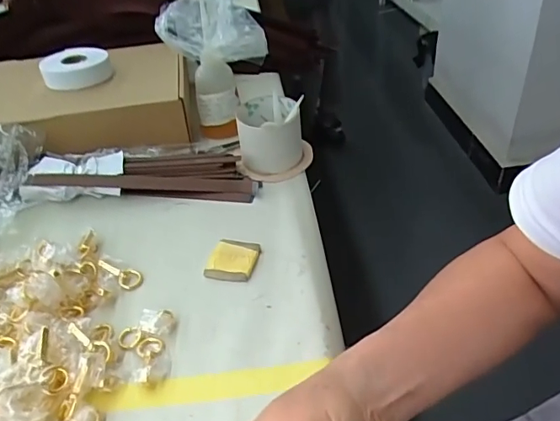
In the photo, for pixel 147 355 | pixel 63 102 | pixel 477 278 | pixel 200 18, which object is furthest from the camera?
pixel 63 102

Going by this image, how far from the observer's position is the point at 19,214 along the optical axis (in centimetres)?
59.2

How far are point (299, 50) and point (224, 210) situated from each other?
1.641ft

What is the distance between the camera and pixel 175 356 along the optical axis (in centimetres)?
41.0

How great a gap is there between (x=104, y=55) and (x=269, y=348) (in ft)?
1.691

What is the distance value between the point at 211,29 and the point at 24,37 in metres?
0.385

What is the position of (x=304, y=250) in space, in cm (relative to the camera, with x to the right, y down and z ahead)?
(2.5, 4.1, 49.9)

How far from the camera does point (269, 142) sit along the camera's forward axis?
594 mm

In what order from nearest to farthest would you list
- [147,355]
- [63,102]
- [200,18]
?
[147,355]
[200,18]
[63,102]

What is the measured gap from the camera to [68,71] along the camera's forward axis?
69.5cm

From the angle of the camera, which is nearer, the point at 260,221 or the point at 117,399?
the point at 117,399

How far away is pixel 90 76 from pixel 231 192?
11.67 inches

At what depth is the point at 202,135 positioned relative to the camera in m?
0.697

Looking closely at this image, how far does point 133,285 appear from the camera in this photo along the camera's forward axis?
0.481m

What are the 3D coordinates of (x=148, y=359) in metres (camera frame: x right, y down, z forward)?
(-0.108, 0.122, 0.399)

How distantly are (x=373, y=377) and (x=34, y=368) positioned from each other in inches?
10.37

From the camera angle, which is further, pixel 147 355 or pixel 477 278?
pixel 147 355

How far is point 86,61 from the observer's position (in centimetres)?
70.4

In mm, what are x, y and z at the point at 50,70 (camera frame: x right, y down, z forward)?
(-331, -202, 696)

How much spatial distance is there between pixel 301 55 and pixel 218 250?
0.604 meters

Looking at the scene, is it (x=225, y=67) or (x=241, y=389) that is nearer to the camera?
(x=241, y=389)

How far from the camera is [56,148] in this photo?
25.16 inches

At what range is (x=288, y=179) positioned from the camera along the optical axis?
2.030 ft
